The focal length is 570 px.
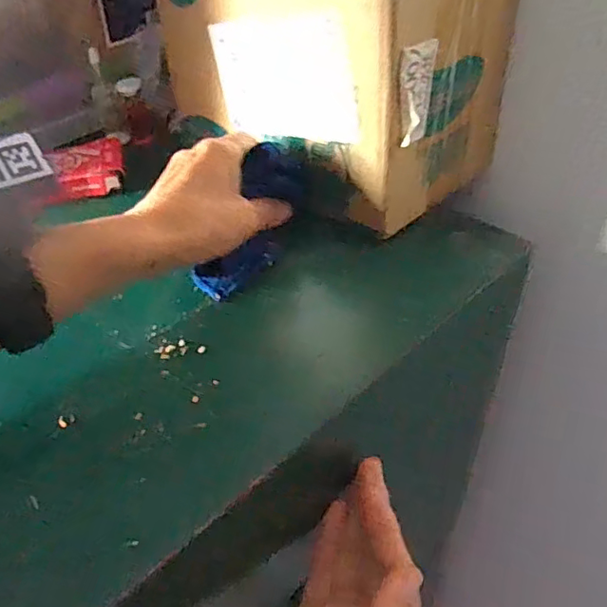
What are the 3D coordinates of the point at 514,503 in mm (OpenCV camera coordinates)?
(429, 407, 1171)

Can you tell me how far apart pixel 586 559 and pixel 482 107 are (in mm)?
945

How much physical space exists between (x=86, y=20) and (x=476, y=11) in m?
0.319

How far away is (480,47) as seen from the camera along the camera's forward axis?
0.354 meters

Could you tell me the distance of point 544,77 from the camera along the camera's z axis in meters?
0.412

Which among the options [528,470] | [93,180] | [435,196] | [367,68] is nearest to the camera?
[367,68]

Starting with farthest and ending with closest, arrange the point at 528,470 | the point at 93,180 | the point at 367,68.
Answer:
the point at 528,470, the point at 93,180, the point at 367,68

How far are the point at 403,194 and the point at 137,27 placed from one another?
1.002 ft

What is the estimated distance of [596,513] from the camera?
1.012 meters

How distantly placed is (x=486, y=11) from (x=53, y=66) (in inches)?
13.61

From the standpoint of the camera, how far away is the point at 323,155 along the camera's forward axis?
373 mm

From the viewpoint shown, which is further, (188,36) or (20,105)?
(20,105)

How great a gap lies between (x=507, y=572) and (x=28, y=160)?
3.964ft

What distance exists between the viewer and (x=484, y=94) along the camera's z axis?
0.384 m

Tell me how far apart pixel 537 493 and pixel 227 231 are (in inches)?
40.55

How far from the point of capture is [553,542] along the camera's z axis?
1085 millimetres

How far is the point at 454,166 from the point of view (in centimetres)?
39.5

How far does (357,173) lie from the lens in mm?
354

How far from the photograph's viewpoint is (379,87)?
1.022 feet

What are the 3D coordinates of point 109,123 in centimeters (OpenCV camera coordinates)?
(-17.9, -16.6, 51.6)

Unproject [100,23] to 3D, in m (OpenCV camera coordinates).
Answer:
(-0.173, -0.238, 0.474)

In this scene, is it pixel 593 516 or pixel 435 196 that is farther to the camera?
pixel 593 516

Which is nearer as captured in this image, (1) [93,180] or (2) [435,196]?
(2) [435,196]
